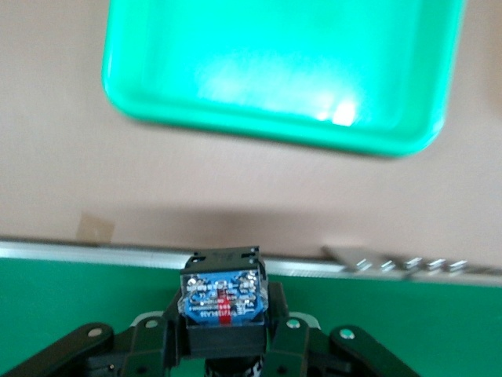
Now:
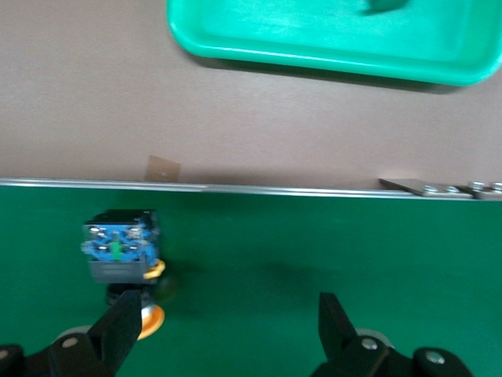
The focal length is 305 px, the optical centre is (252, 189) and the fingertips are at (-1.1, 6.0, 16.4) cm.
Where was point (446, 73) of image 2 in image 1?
[384, 142]
